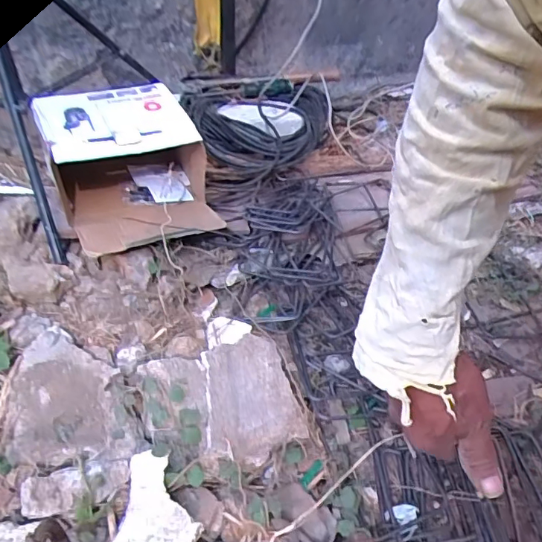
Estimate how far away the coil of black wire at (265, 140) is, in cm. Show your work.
Opposite edges: (184, 109), (326, 99)
Actual size ≈ 28.6 cm
Size in pixels = √((326 − 184)² + (109 − 99)²) = 142 px
Focal length ≈ 490 px
Distance from the camera = focal length × actual size ÷ size in pixels = 490 × 28.6 ÷ 142 = 98.7 cm
